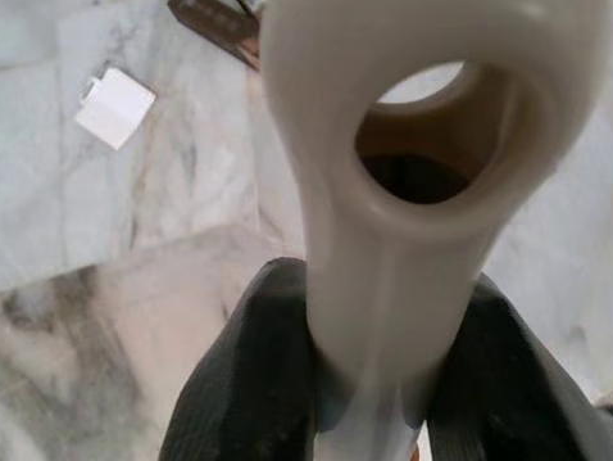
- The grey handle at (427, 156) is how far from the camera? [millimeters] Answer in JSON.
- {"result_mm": 67}
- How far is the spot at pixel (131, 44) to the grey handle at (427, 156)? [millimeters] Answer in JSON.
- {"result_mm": 862}
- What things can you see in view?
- I can see a pale handle-like object with a hole, dark gripper fingers, a small white square item, a brown object at the top, and a marbled floor or surface.
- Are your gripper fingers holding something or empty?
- Holding something
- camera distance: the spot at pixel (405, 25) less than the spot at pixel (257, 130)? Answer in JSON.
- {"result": true}
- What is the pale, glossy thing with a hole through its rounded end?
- It looks like a smooth off-white handle with a hanging hole at its end.
